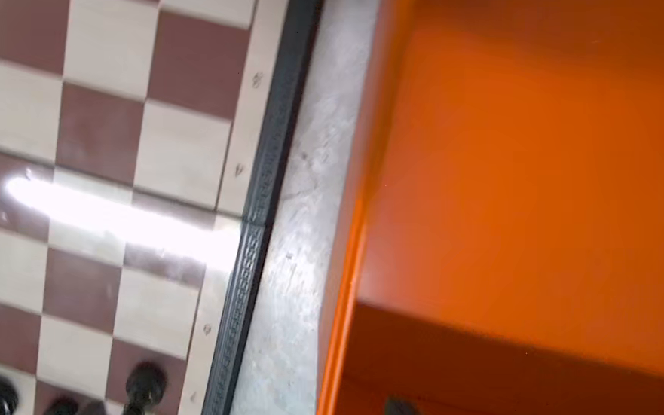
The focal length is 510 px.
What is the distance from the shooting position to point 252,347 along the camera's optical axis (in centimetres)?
22.1

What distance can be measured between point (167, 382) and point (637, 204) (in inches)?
7.16

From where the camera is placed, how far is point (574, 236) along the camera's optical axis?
0.648 ft

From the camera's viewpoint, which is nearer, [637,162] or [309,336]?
[637,162]

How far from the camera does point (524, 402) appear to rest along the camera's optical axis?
22.4 centimetres

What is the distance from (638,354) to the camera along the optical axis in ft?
0.705

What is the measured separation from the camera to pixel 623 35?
17.2 cm

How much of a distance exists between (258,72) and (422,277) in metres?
0.095

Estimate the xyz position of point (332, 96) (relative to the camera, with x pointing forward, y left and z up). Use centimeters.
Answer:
(18.1, 0.1, 3.8)

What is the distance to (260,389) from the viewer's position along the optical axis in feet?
0.751

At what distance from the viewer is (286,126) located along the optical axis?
170 mm

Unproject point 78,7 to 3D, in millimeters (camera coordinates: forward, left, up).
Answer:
(154, 85, 63)

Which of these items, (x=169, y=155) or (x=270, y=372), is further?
(x=270, y=372)

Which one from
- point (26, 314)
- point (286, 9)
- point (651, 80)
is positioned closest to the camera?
point (286, 9)

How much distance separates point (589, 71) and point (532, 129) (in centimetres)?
2.3

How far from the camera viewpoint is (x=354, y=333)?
213mm

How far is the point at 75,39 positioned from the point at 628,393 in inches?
9.25
